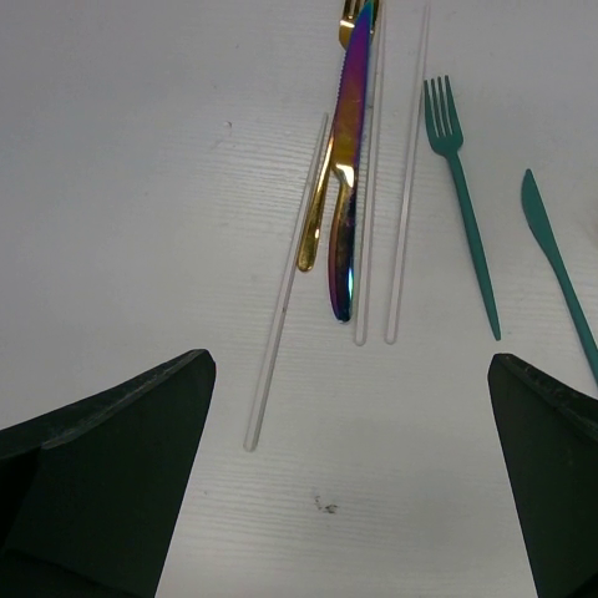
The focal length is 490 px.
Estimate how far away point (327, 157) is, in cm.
32.5
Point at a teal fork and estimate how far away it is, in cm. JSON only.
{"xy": [464, 199], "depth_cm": 32.4}
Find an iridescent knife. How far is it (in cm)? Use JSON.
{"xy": [349, 162], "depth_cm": 32.3}
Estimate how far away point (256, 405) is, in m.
0.32
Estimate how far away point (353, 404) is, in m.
0.33
